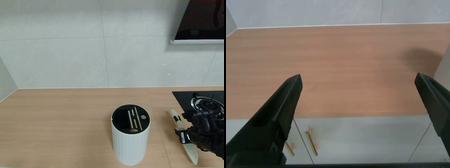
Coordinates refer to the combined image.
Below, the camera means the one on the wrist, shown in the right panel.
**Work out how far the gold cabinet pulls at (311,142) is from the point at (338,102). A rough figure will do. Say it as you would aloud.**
Seventeen centimetres

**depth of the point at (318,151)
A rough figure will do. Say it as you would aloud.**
Fifty-four centimetres

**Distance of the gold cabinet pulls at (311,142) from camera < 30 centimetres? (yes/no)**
No

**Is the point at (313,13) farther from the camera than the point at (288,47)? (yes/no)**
Yes

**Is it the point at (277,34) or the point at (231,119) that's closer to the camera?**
The point at (231,119)

